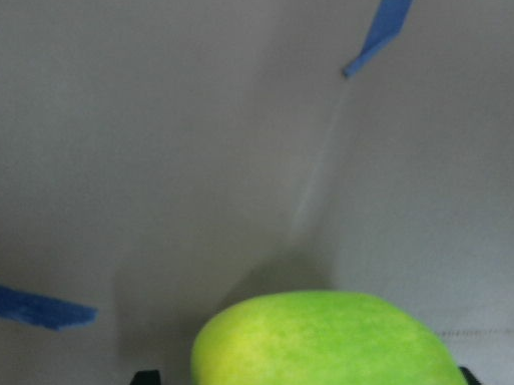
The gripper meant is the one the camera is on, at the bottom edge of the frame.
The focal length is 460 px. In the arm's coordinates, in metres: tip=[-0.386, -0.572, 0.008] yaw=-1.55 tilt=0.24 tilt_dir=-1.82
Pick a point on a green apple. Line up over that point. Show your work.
Green apple: at (303, 370)
Going straight down, the gripper lands at: (292, 369)
Error right in the image ≈ -0.009 m, after correcting for the viewing angle (in raw pixels, the point is right of the landing spot)
Error up in the image ≈ 0.023 m
Image right, in the arm's axes = (cos(yaw), sin(yaw)) = (cos(-1.55), sin(-1.55)) = (0.021, -1.000)
Image up, in the arm's axes = (-sin(yaw), cos(yaw)) = (1.000, 0.021)
Move = error right · image right + error up · image up = -0.009 · (0.021, -1.000) + 0.023 · (1.000, 0.021) = (0.023, 0.009) m
Target = tip + move = (-0.386, -0.572) + (0.023, 0.009) = (-0.363, -0.563) m
Distance to move = √(0.023² + 0.009²) = 0.025 m
Lined up already (within 0.02 m)? 0.025 ≥ 0.02, so no
